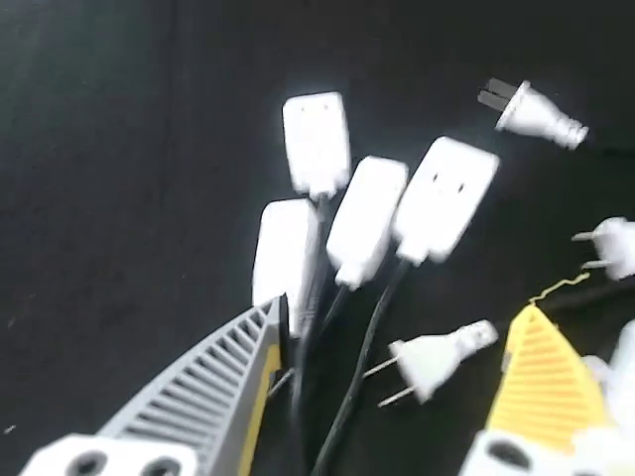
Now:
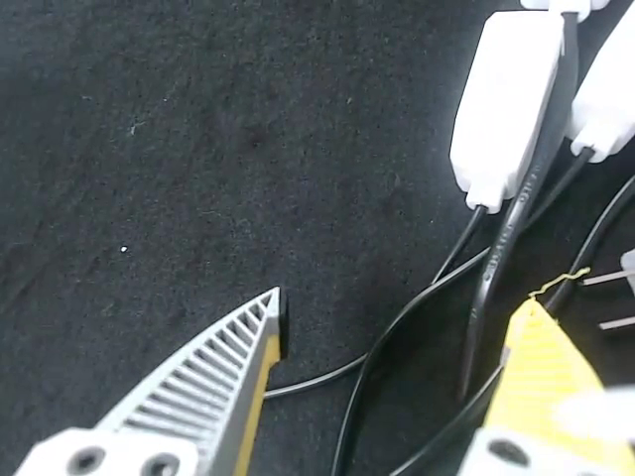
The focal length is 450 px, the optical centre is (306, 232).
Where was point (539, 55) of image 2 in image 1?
[294, 228]
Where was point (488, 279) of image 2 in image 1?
[295, 390]
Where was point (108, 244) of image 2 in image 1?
out of view
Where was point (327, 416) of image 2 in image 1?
out of view
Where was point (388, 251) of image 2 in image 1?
hidden
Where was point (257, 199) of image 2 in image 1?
[120, 365]
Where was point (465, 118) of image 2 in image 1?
[256, 277]
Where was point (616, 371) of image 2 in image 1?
[403, 437]
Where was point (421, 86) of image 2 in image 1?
[236, 252]
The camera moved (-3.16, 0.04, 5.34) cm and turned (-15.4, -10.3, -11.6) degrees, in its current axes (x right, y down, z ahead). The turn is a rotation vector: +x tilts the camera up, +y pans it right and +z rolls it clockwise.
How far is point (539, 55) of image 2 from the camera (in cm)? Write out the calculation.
Match in image 1: (294, 228)
Lens distortion: small
With the camera's turn undone = (294, 228) rotated by (15.4, 10.3, 11.6) degrees = (390, 109)
Parallax in x = 390 − 539 = -149 px
Pixels from centre = 390 − 306 = 84 px
Depth = (focal length × move right − pixels from centre × move ahead) / parallax = (450 × (-3.16) − 84 × 5.34) / (-149) = (-1422 − 448.56) / (-149) = -1870.56 / (-149) = 12.6 cm
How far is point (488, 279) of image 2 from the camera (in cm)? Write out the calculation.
Match in image 1: (295, 390)
Lens distortion: small
With the camera's turn undone = (295, 390) rotated by (15.4, 10.3, 11.6) degrees = (356, 267)
Parallax in x = 356 − 488 = -132 px
Pixels from centre = 356 − 306 = 50 px
Depth = (focal length × move right − pixels from centre × move ahead) / parallax = (450 × (-3.16) − 50 × 5.34) / (-132) = (-1422 − 267) / (-132) = -1689 / (-132) = 12.8 cm
